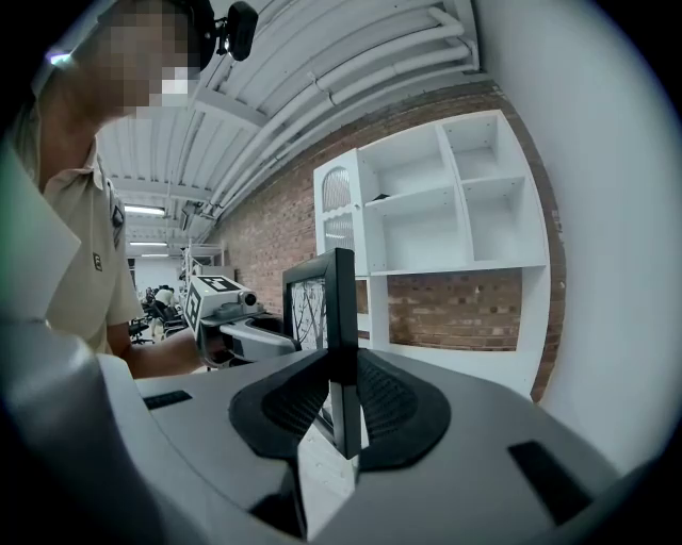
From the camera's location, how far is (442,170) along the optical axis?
0.71 meters

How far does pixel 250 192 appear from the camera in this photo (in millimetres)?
2099

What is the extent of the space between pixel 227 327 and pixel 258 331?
4.3 cm

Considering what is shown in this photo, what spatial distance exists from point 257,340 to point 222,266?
2.71 m

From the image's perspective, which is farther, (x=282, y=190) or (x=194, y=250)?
(x=194, y=250)

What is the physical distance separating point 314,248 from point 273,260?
2.203 feet

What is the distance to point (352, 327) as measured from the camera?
0.11m

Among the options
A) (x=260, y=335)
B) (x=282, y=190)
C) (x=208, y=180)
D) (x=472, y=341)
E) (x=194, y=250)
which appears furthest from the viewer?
(x=194, y=250)

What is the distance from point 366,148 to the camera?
695mm

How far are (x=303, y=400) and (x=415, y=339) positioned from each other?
103.1 centimetres

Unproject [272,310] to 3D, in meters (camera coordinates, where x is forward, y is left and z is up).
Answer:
(1.827, 0.836, -0.489)

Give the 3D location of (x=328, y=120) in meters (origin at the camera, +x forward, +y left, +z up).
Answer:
(1.055, 0.106, 1.249)

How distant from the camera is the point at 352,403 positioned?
0.324 feet

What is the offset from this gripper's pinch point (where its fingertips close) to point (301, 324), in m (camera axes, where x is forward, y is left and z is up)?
(0.038, 0.031, 0.002)

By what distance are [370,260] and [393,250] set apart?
252 mm

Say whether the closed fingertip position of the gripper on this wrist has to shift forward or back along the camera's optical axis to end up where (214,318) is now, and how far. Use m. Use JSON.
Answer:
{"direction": "forward", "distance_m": 0.074}

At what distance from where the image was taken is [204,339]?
164 mm

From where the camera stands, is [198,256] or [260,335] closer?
[260,335]

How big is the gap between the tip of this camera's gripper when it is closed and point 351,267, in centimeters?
5.7

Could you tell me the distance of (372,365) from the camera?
0.09m

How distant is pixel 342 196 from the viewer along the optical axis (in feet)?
2.60

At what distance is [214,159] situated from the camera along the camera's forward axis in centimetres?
162.4

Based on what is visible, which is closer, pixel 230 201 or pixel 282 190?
pixel 282 190

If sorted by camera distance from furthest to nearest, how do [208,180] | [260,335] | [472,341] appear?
1. [208,180]
2. [472,341]
3. [260,335]

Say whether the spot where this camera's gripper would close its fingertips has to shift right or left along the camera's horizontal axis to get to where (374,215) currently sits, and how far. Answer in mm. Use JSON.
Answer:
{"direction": "right", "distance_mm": 182}

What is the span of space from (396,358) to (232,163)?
284.2cm

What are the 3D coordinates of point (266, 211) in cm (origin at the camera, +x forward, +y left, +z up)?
(181.2, 91.6, 72.4)
